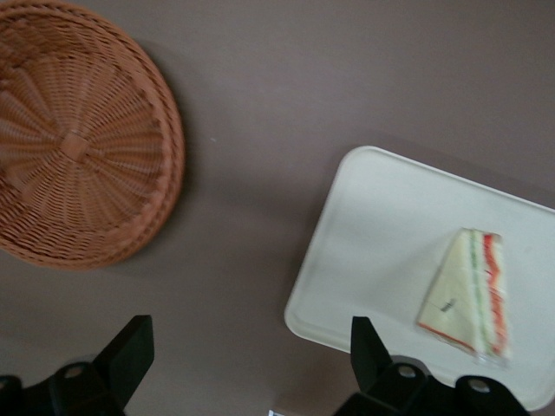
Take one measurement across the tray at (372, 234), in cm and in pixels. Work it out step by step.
True span ≈ 24.5 cm
Edges: (418, 358), (476, 183)
Apparent span = √((476 - 418)² + (358 - 183)²) = 184 px
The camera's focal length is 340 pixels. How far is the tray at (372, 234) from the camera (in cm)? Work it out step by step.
Depth = focal length · true span / apparent span = 340 · 24.5 / 184 = 45.3 cm
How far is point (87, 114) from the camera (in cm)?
40.3
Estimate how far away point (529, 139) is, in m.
0.386
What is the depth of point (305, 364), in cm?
47.2
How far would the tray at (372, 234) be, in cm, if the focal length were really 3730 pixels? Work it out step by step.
Depth = focal length · true span / apparent span = 3730 · 24.5 / 184 = 496.7 cm
